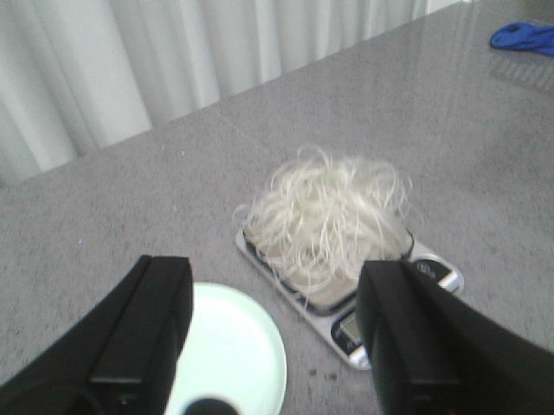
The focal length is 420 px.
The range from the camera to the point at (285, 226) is 40.8 centimetres.
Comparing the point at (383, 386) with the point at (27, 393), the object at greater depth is the point at (383, 386).
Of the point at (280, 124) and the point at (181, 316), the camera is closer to the point at (181, 316).
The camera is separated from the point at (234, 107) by 72.6 centimetres.
